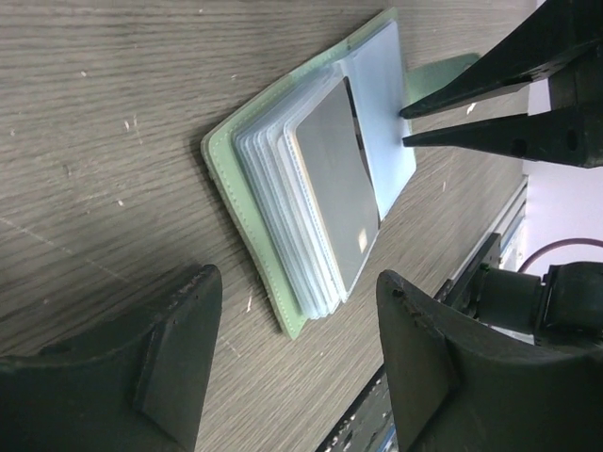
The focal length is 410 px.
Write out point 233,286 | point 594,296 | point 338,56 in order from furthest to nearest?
point 594,296
point 338,56
point 233,286

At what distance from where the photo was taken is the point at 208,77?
138mm

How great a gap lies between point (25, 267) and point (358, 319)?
18.9 centimetres

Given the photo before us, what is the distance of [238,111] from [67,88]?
57 millimetres

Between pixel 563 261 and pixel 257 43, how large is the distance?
0.71m

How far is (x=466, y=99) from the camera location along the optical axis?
199 mm

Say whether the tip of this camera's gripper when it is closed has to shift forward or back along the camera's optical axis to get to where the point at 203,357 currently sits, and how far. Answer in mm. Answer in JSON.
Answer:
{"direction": "back", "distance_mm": 28}

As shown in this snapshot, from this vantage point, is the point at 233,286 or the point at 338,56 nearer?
the point at 233,286

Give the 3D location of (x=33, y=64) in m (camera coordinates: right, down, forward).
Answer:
(-0.064, -0.039, 0.097)

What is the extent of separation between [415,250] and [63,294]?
0.835ft

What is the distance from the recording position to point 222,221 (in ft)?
0.50

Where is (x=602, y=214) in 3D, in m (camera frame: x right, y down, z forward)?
(0.466, -0.018, 0.621)

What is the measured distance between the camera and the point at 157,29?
121 mm

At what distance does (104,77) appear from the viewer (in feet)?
0.36

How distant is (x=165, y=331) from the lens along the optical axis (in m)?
0.09

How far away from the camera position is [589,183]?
61.7 centimetres

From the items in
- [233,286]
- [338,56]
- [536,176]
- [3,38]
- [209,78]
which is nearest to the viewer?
[3,38]

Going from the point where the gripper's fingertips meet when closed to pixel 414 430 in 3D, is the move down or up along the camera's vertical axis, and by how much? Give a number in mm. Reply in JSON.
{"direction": "down", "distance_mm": 30}

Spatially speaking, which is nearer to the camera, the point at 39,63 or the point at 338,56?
the point at 39,63

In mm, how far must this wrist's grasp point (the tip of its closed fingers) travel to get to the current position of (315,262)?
25

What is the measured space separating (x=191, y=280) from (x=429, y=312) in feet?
0.24

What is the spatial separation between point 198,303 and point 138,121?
2.23 inches

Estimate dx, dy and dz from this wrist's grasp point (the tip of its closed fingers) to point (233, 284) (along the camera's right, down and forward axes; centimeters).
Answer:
(-2.5, 0.4, 1.2)

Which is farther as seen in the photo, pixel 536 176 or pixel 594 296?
pixel 536 176

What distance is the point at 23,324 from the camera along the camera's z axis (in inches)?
4.05

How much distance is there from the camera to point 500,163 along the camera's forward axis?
1.642 feet

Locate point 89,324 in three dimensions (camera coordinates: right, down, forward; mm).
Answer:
(-61, 28, 117)
